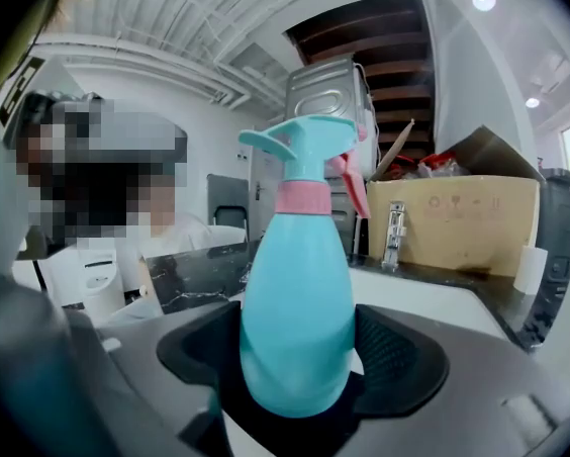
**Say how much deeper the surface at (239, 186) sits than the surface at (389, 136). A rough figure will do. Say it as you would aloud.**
sixty-five centimetres

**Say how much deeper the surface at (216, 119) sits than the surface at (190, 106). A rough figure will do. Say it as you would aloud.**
thirty-one centimetres

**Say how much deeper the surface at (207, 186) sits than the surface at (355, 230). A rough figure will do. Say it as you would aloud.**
one hundred nine centimetres

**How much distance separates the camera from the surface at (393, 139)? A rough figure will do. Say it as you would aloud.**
one hundred forty-five centimetres

